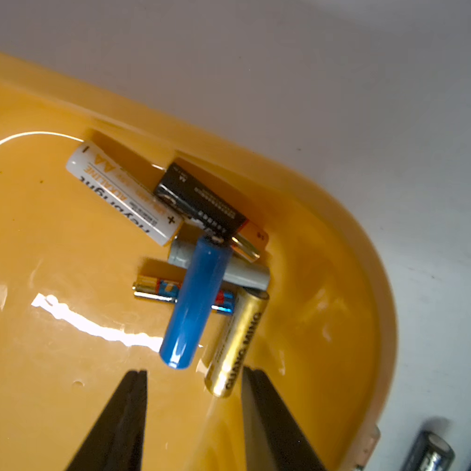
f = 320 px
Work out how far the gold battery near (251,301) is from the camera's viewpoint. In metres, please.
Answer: 0.131 meters
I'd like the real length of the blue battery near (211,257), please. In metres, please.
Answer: 0.051 meters
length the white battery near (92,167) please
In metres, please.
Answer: 0.048 meters
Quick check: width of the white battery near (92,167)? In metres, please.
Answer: 0.013 meters
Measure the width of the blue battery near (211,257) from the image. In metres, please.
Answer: 0.013 meters
